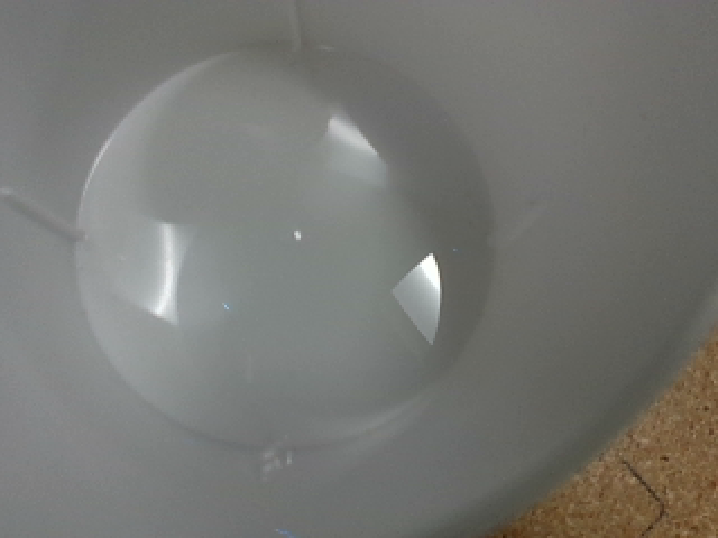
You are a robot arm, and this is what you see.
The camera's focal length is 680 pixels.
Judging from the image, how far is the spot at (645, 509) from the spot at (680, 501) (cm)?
About 0.9 centimetres
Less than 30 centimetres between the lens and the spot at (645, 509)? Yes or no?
Yes
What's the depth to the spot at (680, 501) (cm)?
About 17.3 centimetres
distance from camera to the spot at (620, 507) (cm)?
About 17.3 centimetres
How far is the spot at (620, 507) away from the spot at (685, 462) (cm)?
About 2.0 centimetres
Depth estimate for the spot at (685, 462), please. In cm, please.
About 17.5 centimetres
